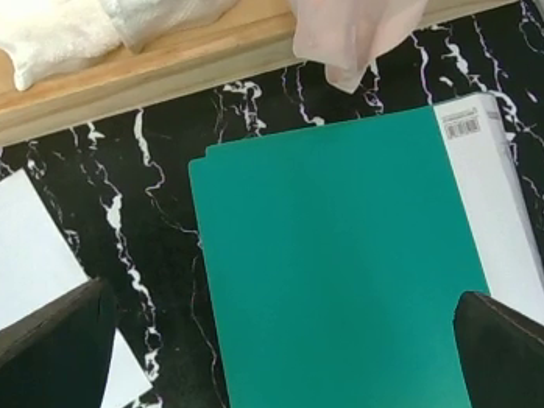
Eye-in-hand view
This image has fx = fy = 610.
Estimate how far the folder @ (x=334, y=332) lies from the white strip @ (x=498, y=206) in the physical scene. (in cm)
Approx. 15.7cm
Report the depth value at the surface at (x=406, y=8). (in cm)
Approx. 33.2cm
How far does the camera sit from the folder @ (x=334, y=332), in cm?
Approx. 44.5cm
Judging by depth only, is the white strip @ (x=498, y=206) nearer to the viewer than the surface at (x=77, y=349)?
No
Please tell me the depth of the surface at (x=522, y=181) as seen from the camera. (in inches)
Approx. 18.5in
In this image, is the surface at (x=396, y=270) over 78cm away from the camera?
No
